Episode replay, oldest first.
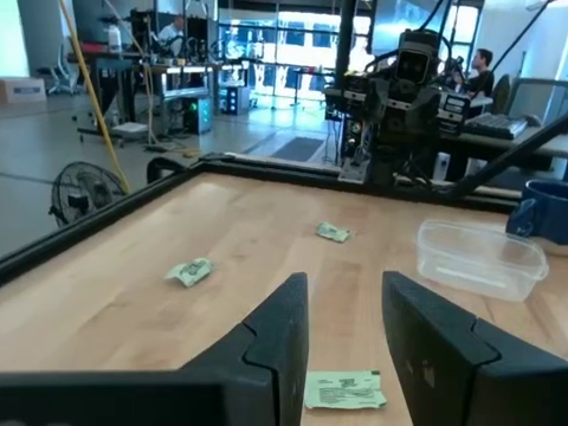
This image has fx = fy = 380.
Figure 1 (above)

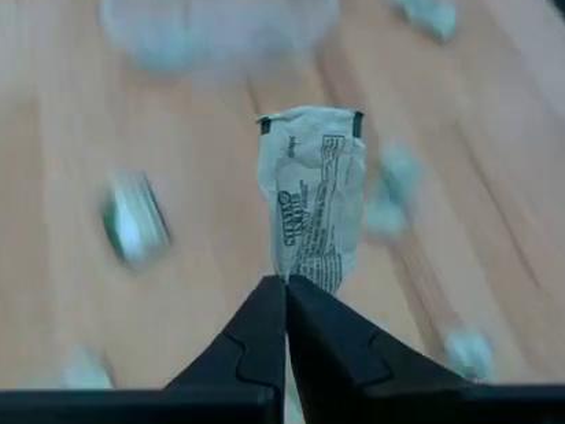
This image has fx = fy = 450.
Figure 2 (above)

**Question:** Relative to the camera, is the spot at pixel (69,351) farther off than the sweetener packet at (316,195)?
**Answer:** Yes.

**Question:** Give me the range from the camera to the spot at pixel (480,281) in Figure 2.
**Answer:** 0.24 metres.

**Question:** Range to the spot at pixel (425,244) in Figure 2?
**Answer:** 0.25 metres.

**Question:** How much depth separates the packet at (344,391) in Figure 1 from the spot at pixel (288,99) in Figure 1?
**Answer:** 4.57 metres.

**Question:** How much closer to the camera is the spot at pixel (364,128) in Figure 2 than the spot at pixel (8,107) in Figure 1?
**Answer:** 5.18 metres.

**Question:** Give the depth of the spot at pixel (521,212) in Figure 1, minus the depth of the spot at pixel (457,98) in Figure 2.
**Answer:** 0.23 metres.

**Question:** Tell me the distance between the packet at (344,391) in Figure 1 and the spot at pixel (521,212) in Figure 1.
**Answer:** 0.40 metres.

